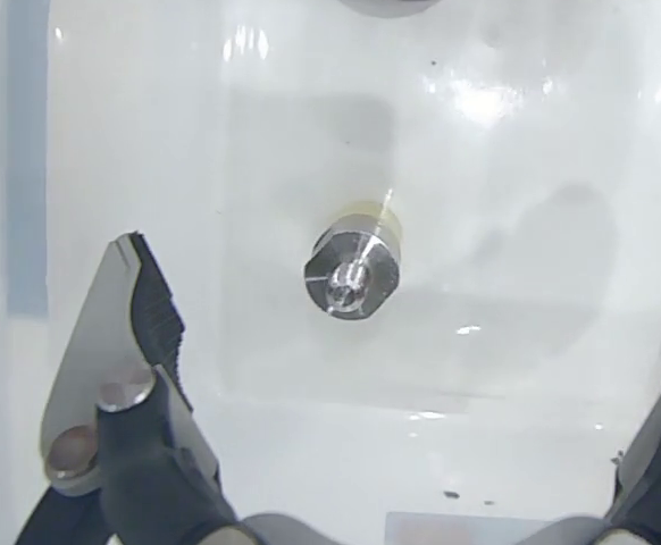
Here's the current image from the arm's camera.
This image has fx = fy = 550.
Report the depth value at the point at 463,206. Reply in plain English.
I'd estimate 7.1 inches.

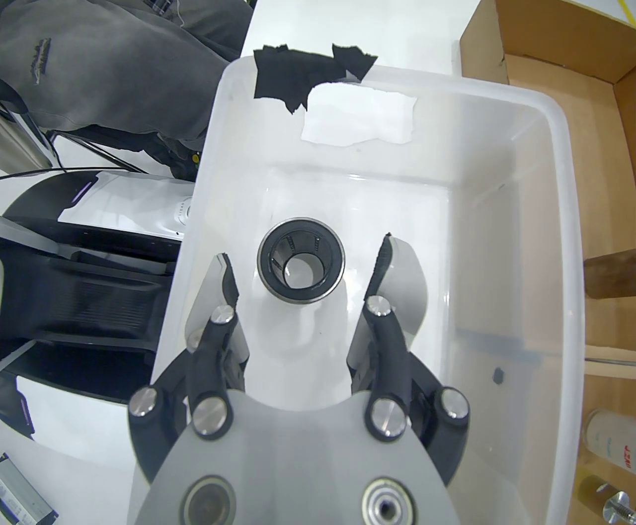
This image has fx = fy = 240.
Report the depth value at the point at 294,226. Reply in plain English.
I'd estimate 5.6 inches.

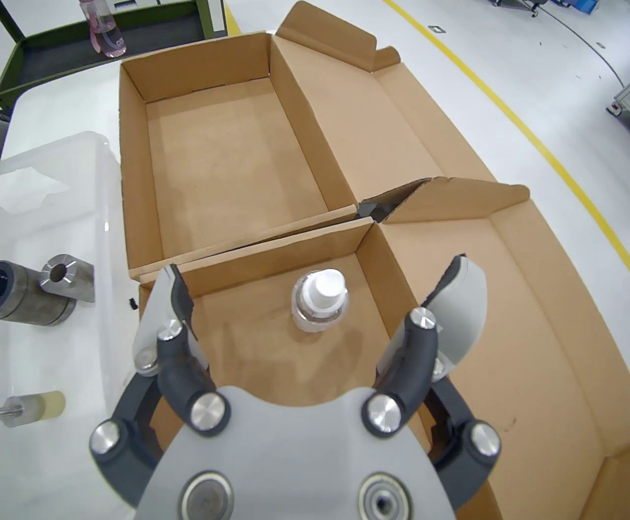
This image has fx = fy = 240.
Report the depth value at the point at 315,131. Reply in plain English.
I'd estimate 10.7 inches.

